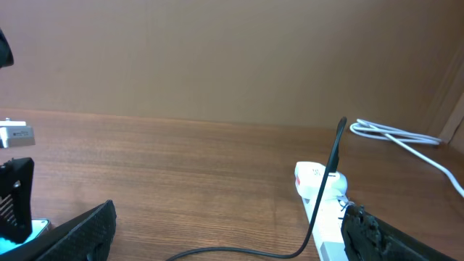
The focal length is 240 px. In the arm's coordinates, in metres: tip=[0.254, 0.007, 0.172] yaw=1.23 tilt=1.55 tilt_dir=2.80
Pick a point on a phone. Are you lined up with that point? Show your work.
Phone: pixel (40, 224)
Where the gripper would land if lowered vertically: below the picture
Gap right in the picture ≈ -0.230 m
Gap up in the picture ≈ 0.143 m
Picture right, in the arm's axes = (cos(yaw), sin(yaw)) = (cos(1.23), sin(1.23)) = (0.334, 0.942)
Picture up, in the arm's axes = (-sin(yaw), cos(yaw)) = (-0.942, 0.334)
Move = gap right * picture right + gap up * picture up = -0.230 * (0.334, 0.942) + 0.143 * (-0.942, 0.334) = (-0.212, -0.169) m
New position = tip + move = (0.254, 0.007) + (-0.212, -0.169) = (0.042, -0.162) m
Distance to move = sqrt((-0.212)^2 + (-0.169)^2) = 0.271 m
Lined up (within 0.02 m)? 0.271 >= 0.02, so no
